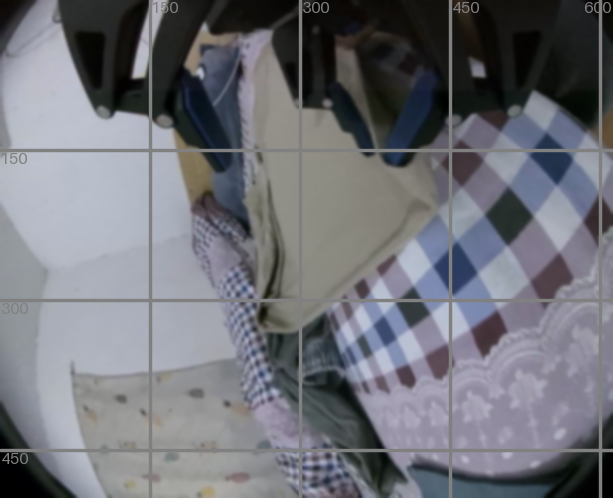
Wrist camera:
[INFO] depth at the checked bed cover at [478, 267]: 112 millimeters
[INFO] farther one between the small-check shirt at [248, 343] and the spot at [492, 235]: the small-check shirt at [248, 343]
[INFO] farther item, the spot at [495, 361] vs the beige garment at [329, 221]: the beige garment at [329, 221]
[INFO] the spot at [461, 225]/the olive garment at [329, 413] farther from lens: the olive garment at [329, 413]
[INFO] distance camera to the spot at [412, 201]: 147 millimeters
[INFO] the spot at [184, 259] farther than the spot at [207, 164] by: 266 millimeters
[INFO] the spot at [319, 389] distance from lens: 329 millimeters
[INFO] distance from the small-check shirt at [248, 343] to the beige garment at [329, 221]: 837 millimeters
